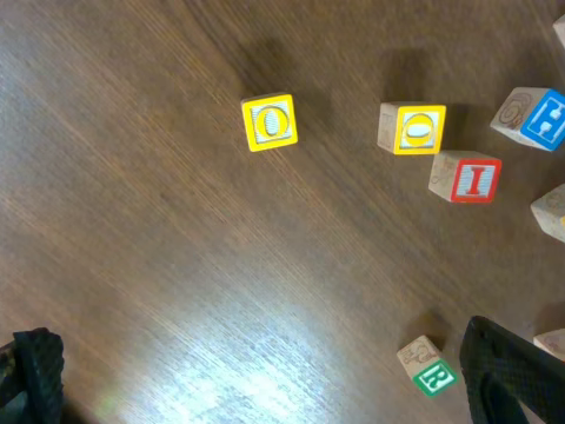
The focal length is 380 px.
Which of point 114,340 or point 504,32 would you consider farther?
point 114,340

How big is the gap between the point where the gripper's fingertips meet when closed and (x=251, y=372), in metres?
0.267

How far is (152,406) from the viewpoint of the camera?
13.31 inches

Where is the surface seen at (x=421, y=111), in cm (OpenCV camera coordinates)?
(8.5, -6.2, 24.2)

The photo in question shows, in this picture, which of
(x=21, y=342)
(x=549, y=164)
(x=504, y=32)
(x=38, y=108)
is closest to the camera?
(x=21, y=342)

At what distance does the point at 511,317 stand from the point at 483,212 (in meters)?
0.109

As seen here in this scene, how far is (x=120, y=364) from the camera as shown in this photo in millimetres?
318

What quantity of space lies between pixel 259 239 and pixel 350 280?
3.27 inches

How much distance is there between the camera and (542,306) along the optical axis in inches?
13.67

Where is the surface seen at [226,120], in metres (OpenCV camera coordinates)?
(-0.039, -0.062, 0.260)

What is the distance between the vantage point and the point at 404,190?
29.4cm

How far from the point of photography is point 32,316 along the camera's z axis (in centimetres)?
29.3

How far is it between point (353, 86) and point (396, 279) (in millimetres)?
157

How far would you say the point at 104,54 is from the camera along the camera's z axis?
0.236m

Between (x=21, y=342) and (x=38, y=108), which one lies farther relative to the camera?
(x=38, y=108)

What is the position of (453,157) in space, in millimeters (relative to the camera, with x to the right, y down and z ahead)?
(114, -37, 266)

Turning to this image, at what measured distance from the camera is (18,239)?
269 mm

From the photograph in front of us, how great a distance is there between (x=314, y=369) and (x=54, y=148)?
277 millimetres

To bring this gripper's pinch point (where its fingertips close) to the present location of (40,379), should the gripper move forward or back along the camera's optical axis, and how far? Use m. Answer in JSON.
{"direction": "back", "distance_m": 0.019}

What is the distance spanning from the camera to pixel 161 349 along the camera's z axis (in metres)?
0.318

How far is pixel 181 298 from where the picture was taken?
0.994 feet

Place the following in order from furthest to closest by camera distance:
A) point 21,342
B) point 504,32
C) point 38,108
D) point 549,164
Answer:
point 549,164 → point 504,32 → point 38,108 → point 21,342

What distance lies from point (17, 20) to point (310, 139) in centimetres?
20.2

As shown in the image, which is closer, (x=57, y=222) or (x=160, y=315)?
(x=57, y=222)

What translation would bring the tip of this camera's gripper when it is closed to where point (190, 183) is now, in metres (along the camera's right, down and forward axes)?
(-0.058, -0.055, 0.177)

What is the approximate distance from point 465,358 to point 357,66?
0.212m

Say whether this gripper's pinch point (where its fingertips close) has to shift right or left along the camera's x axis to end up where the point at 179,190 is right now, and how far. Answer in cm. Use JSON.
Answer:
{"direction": "left", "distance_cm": 6.6}
